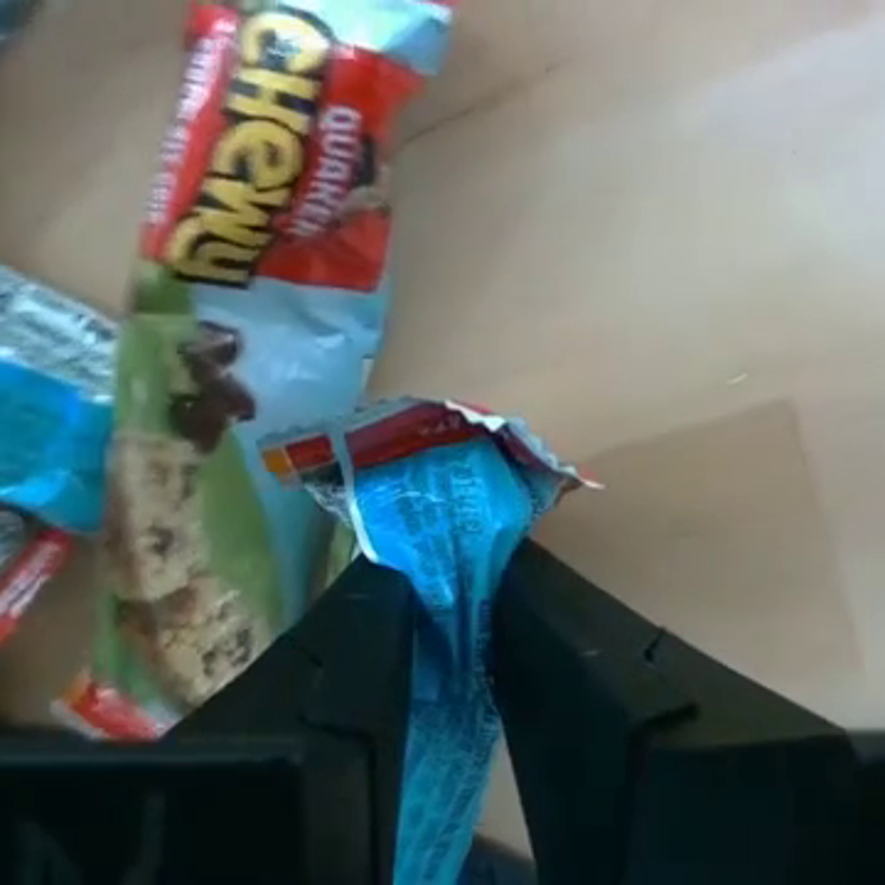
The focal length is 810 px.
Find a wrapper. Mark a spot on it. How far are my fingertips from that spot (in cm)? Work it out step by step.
Where the fingertips would meet: pixel (467, 575), depth: about 10.9 cm
Wrapper: pixel (259, 298), depth: about 10.4 cm
Forward = object depth - fingertip depth = 10.4 - 10.9 = -0.5 cm
Right of the fingertips: about -2.7 cm
Down from the fingertips: about -3.6 cm
Straight-line distance = sqrt(forward^2 + right^2 + down^2) = sqrt((-0.5)^2 + (-2.7)^2 + (-3.6)^2) = 4.5 cm
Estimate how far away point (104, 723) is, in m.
0.136
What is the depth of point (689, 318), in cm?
10.8
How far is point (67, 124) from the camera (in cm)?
12.2
